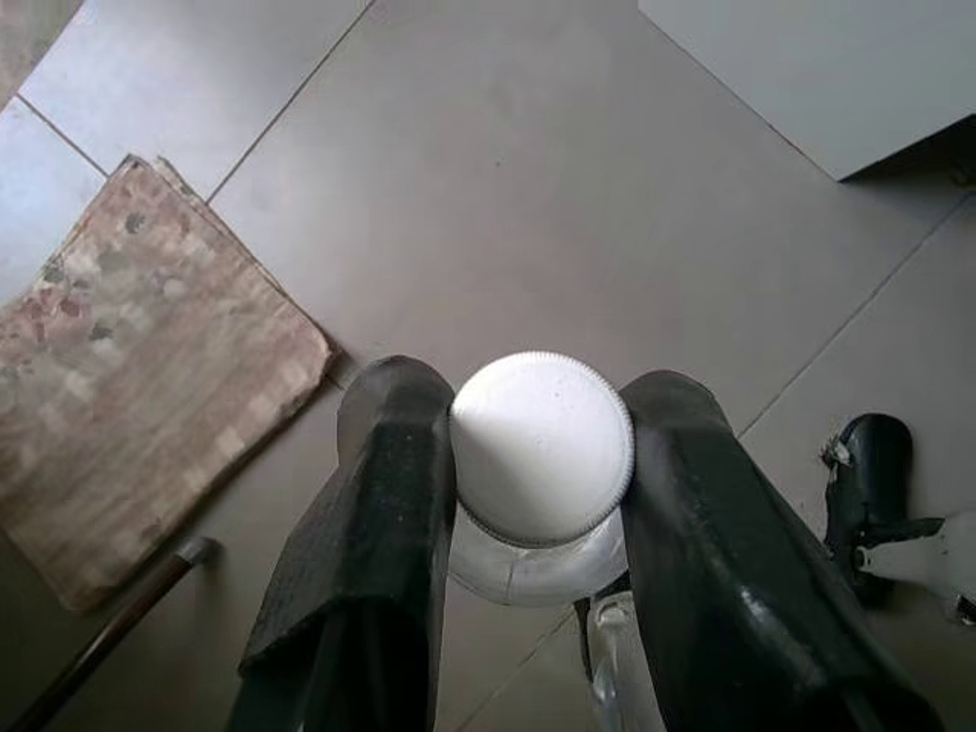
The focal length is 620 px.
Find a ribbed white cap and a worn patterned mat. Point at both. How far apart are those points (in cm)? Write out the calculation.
Ribbed white cap: pixel (540, 444), depth ≈ 8.4 cm
Worn patterned mat: pixel (138, 382), depth ≈ 67.8 cm
Gap in the image plane ≈ 39.8 cm
Depth gap = 67.8 - 8.4 = 59.4 cm
Straight-line distance = sqrt(gap in the image plane^2 + depth gap^2) = sqrt(39.8^2 + 59.4^2) = 71.5 cm
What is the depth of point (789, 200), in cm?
62.7
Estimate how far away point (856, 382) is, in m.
0.63
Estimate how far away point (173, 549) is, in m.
0.68
